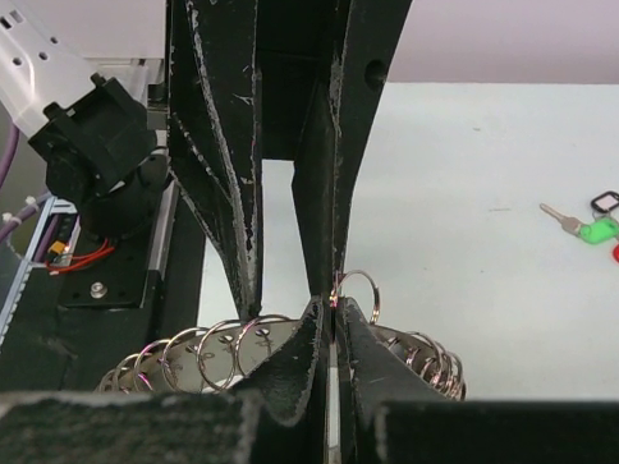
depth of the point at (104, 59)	72.1 cm
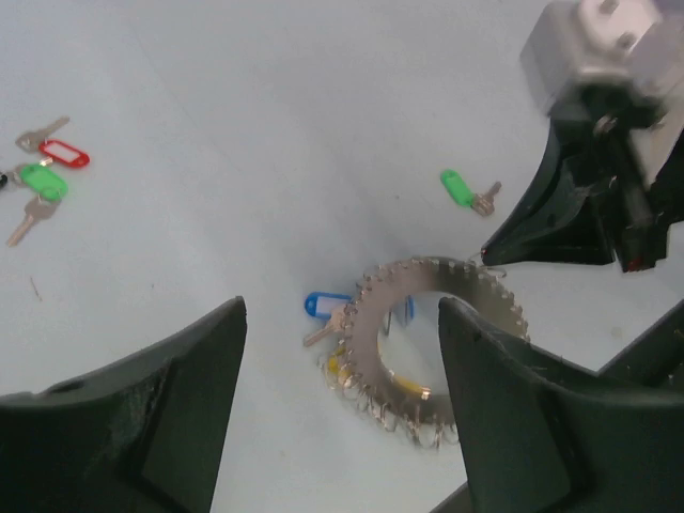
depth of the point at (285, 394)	33.7 cm
